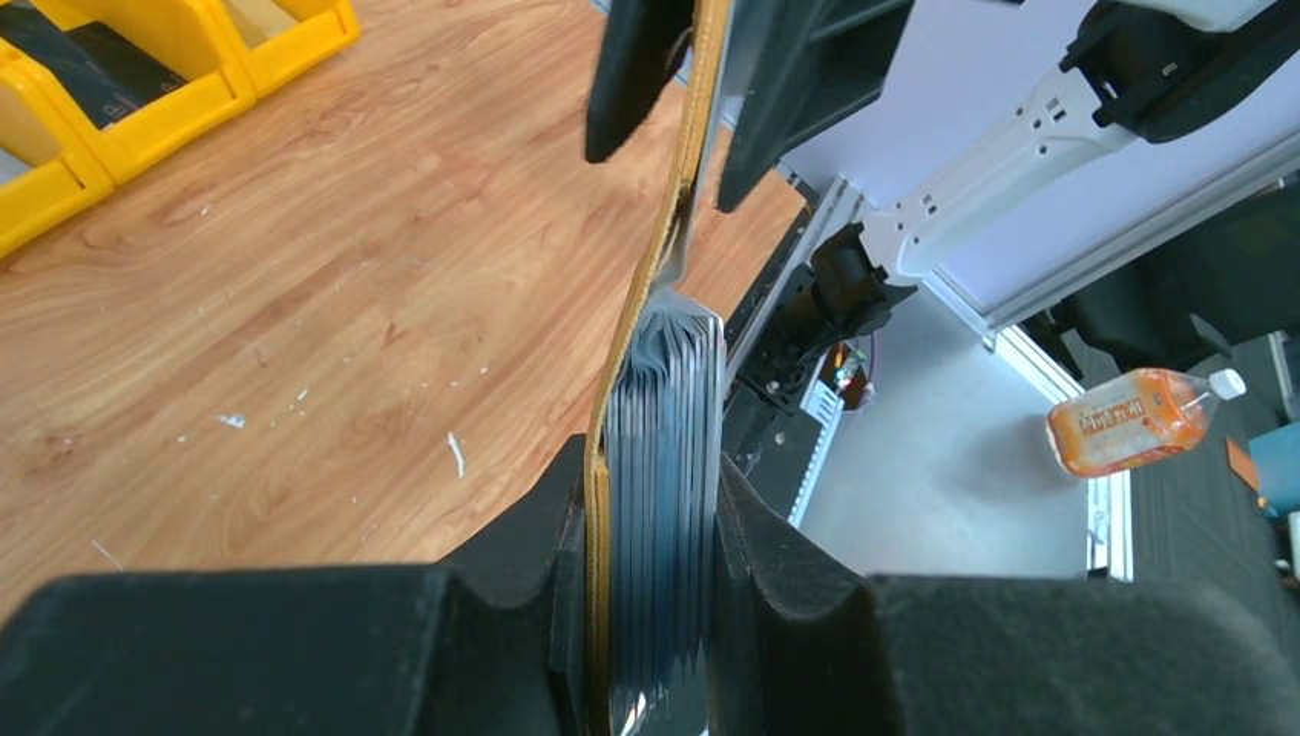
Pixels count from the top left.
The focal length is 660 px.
Prompt: To grasp the orange bottle at (1135, 422), what opening width is needed, in mm?
Response: Around 104 mm

Prompt: Tell me how far into the scene the orange bottle at (1135, 422) sits, measured from the camera. Report lengths in mm.
Response: Around 768 mm

